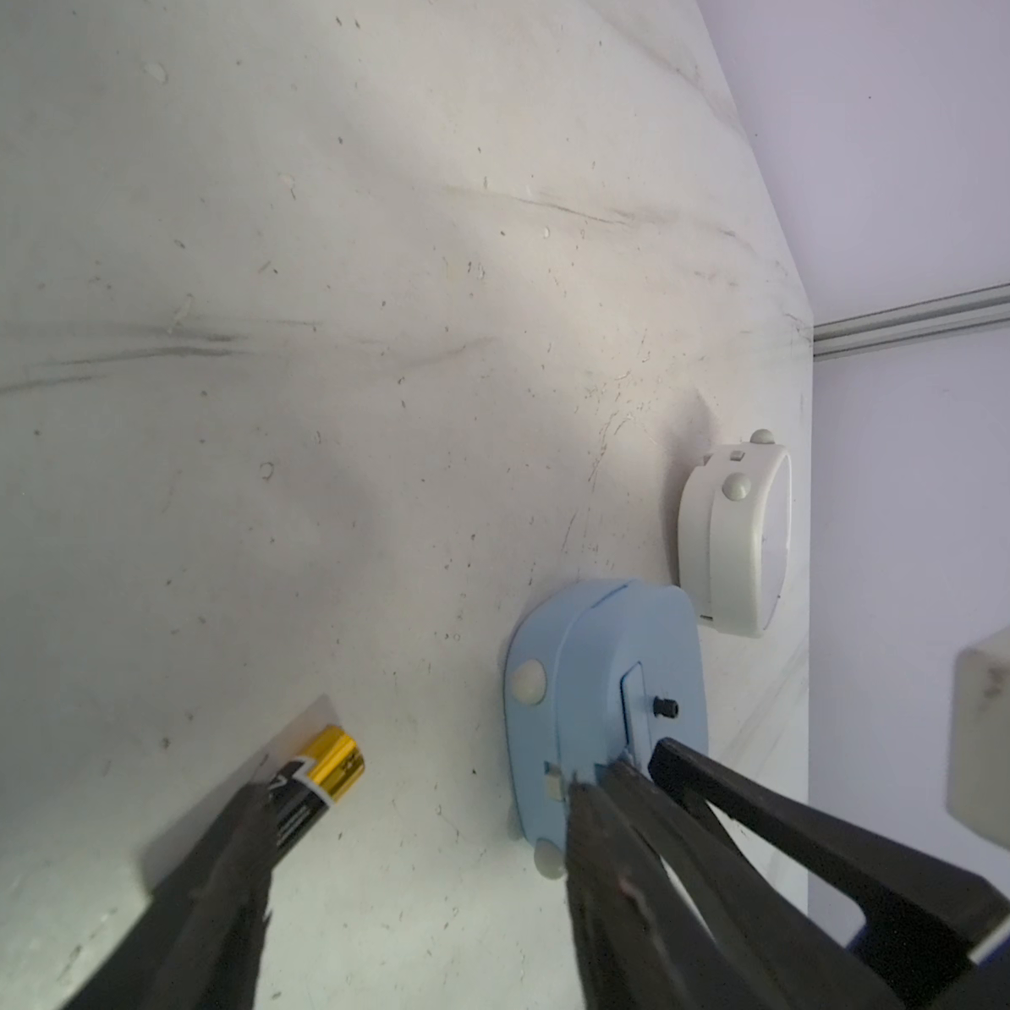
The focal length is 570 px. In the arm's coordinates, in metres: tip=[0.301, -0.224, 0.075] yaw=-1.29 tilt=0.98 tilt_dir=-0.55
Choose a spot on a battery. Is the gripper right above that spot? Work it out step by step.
Battery: pixel (317, 775)
Going straight down, the gripper lands at: (249, 751)
Gap right in the picture ≈ 0.011 m
Gap up in the picture ≈ -0.004 m
Picture right, in the arm's axes = (cos(yaw), sin(yaw)) = (cos(-1.29), sin(-1.29)) = (0.277, -0.961)
Picture up, in the arm's axes = (-sin(yaw), cos(yaw)) = (0.961, 0.277)
Move = gap right · picture right + gap up · picture up = 0.011 · (0.277, -0.961) + (-0.004) · (0.961, 0.277) = (-0.001, -0.012) m
New position = tip + move = (0.301, -0.224) + (-0.001, -0.012) = (0.300, -0.236) m
Length of the move = √((-0.001)² + (-0.012)²) = 0.012 m
Lined up (within 0.02 m)? 0.012 < 0.02, so yes
